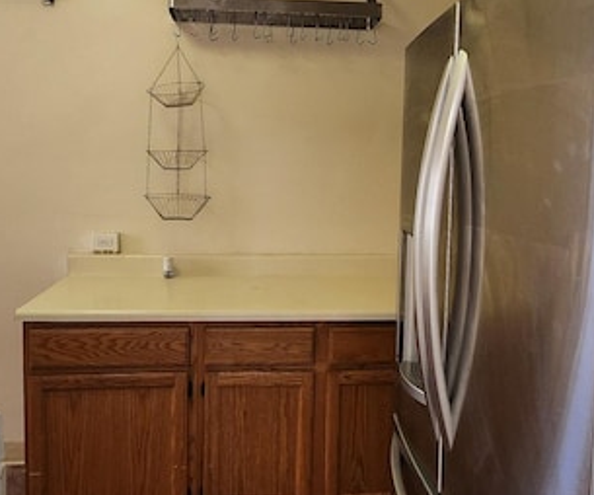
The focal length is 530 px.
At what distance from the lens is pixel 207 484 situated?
6.44 feet

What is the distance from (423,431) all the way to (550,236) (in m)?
0.65

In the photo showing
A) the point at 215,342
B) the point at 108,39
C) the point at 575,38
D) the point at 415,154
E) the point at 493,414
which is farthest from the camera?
the point at 108,39

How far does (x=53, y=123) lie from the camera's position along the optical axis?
237cm

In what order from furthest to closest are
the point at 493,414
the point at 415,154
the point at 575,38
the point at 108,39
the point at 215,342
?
the point at 108,39 > the point at 215,342 > the point at 415,154 > the point at 493,414 > the point at 575,38

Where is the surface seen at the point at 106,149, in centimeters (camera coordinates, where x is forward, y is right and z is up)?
(242, -89, 47)

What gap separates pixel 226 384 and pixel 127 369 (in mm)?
351

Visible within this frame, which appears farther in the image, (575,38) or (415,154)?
(415,154)

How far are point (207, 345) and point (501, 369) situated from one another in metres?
1.22

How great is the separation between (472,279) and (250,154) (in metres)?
1.68

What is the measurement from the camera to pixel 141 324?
1.87m

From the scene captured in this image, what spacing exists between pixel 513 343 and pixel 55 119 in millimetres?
2224

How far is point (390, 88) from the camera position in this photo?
8.27ft

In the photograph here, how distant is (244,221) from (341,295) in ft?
2.06

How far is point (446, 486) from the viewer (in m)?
1.11

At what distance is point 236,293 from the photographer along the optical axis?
2177mm

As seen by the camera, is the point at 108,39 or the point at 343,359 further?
the point at 108,39

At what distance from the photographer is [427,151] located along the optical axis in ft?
3.38

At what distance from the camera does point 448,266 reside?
1.06m

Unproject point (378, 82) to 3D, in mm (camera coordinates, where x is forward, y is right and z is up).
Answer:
(2511, 394, 806)

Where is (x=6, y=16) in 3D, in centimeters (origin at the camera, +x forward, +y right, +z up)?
(228, -131, 105)

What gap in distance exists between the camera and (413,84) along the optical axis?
53.1 inches
